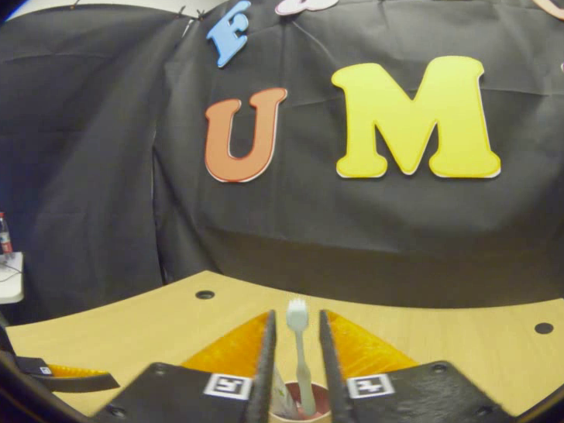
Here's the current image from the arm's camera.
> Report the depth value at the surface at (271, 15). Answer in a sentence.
The distance from the camera to the surface at (271, 15) is 64.5 cm.
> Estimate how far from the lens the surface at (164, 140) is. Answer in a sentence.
The distance from the camera to the surface at (164, 140) is 92.1 cm.
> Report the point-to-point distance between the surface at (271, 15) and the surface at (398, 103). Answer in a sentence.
A string stretched from the surface at (271, 15) to the surface at (398, 103) would measure 65.4 cm.
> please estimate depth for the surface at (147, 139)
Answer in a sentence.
The camera sees the surface at (147, 139) at a depth of 96.1 cm.
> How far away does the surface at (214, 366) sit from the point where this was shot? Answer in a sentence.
The scene depth at the surface at (214, 366) is 7.5 cm.
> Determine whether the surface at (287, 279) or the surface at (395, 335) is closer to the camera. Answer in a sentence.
Of the surface at (287, 279) and the surface at (395, 335), nearest the camera position is the surface at (395, 335).
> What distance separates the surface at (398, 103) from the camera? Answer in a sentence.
The surface at (398, 103) is at a depth of 45.4 cm.
